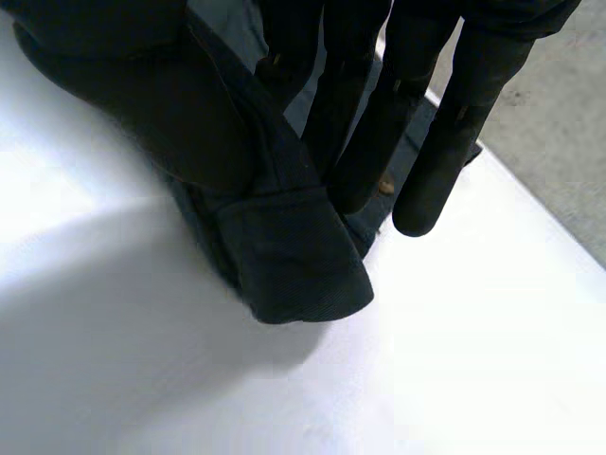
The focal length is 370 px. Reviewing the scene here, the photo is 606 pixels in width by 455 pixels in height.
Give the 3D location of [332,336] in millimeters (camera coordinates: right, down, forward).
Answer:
(15, 51, 171)

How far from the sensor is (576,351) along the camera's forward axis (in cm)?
30.2

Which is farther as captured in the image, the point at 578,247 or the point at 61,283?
the point at 578,247

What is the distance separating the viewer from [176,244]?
155mm

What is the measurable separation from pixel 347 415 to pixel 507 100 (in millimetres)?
549

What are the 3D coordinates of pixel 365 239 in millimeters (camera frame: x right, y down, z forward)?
(40, 9, 227)

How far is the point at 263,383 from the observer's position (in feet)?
0.460

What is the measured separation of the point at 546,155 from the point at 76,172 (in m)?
0.594

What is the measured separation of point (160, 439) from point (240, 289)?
0.062 m

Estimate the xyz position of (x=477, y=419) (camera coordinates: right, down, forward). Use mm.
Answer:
(92, 101, 191)

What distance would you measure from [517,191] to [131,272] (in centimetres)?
53.1

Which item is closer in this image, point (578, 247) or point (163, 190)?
point (163, 190)

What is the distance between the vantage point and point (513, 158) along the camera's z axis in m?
0.558

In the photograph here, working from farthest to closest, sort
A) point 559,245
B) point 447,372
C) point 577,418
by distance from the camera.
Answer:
point 559,245 → point 577,418 → point 447,372

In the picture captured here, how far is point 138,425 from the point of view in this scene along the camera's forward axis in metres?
0.111

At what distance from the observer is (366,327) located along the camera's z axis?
0.186m

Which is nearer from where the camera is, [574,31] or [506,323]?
[506,323]

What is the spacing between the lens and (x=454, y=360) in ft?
0.682

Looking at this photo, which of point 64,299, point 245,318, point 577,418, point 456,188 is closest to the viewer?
point 64,299

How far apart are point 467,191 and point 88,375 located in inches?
14.74

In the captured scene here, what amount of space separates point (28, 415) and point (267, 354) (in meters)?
0.077

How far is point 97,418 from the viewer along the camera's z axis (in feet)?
0.351

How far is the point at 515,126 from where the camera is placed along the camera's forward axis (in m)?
0.545
